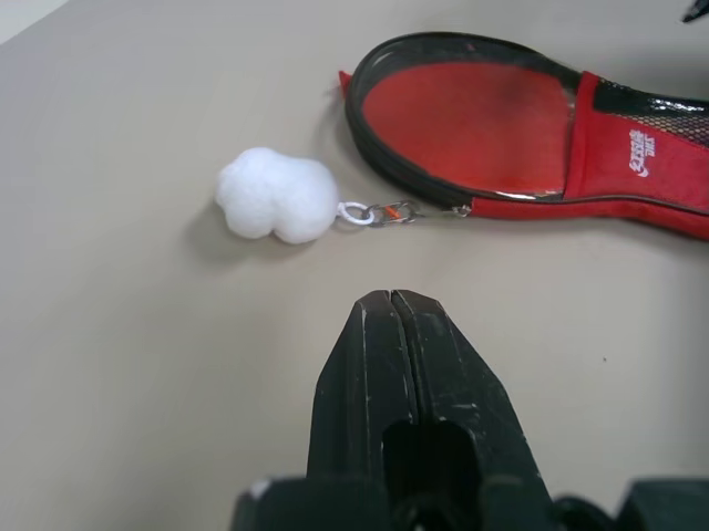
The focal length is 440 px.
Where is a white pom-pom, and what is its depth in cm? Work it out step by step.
Pixel: (269, 190)
Endpoints: (219, 185), (337, 209)
Size in the image = √((337 − 219)² + (209 − 185)²) = 120 px
Physical size ≈ 6.1 cm
Distance = focal length × physical size / size in the image = 440 × 6.1 / 120 = 22.4 cm
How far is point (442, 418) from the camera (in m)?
0.060
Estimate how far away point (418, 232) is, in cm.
24.6
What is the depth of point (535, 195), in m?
0.244
